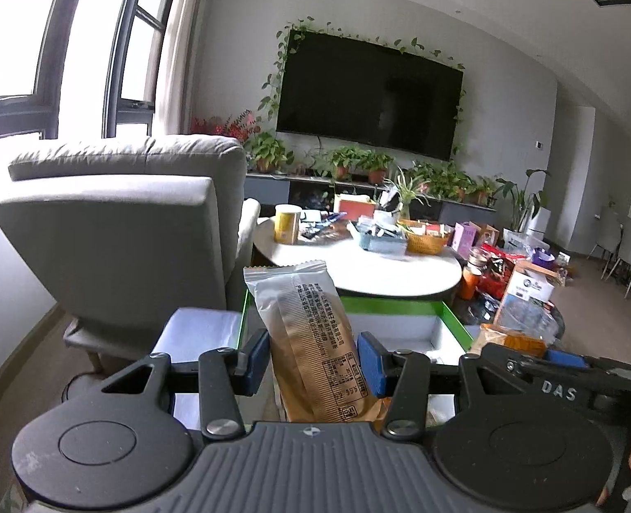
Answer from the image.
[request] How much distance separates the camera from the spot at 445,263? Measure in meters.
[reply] 1.010 meters
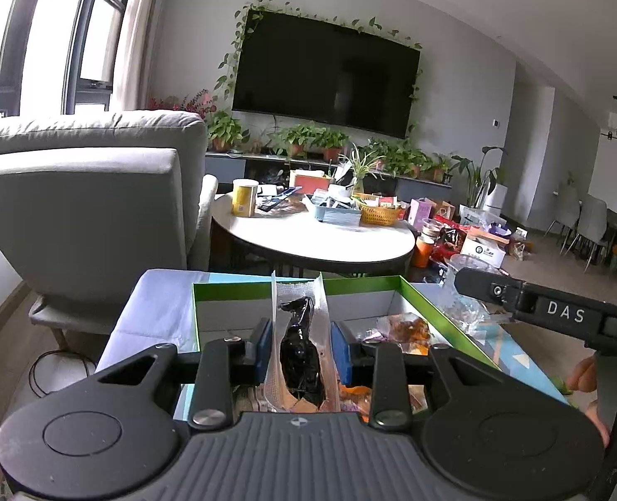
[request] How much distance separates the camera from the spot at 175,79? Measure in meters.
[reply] 2.025 meters
